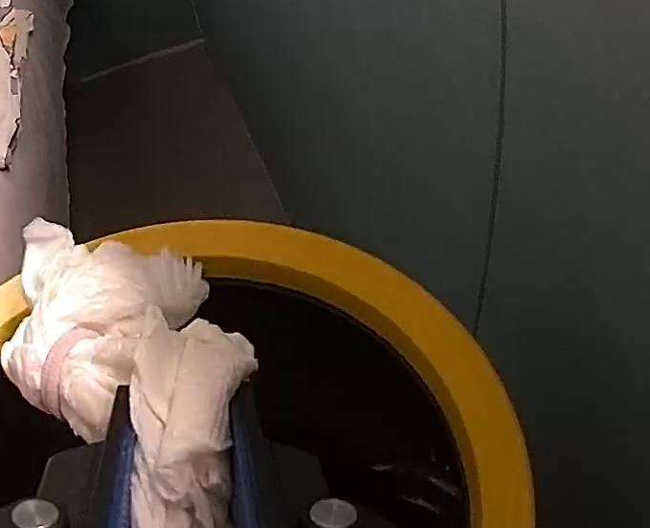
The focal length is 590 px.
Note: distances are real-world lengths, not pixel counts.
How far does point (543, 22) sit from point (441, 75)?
108mm

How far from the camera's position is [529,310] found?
0.298m

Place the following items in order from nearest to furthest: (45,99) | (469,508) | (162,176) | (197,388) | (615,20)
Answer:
(197,388) → (615,20) → (469,508) → (45,99) → (162,176)

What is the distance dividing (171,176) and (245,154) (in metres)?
0.166

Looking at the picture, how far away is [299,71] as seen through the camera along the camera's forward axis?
646mm

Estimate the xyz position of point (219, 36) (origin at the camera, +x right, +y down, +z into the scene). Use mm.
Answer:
(-222, -515, 1252)

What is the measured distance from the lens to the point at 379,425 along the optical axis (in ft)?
0.860

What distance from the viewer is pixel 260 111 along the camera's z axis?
105.4cm

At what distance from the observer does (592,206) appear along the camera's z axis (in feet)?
0.717

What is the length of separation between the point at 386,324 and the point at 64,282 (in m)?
0.141

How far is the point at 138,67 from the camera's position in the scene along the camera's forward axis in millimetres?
1609

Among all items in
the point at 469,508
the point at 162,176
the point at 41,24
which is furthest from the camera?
the point at 162,176

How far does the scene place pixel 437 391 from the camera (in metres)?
0.223

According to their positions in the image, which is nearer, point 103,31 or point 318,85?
point 318,85

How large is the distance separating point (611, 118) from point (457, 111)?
128 millimetres

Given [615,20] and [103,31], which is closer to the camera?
[615,20]

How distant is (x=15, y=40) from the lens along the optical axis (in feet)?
2.453

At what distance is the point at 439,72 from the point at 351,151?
0.245 metres

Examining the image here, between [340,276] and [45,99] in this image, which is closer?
[340,276]

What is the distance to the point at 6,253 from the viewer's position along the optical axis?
46.8 cm

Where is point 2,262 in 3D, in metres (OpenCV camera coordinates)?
(-0.277, -0.001, 0.456)

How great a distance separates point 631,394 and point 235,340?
18.0 centimetres

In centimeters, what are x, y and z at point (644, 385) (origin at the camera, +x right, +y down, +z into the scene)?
(13.2, 4.8, 21.0)
